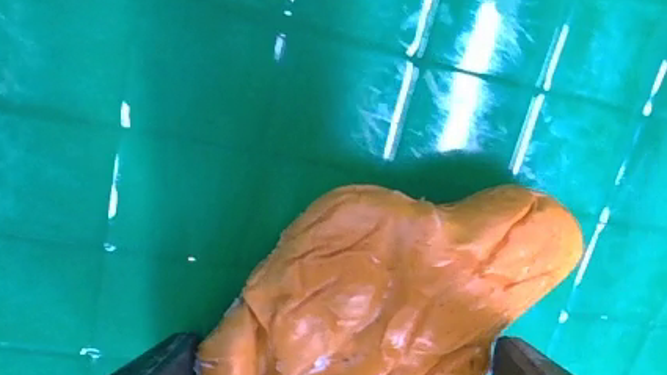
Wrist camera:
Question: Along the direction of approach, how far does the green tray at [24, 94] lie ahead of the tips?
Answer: roughly 2.3 centimetres

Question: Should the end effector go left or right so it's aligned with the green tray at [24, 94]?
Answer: left

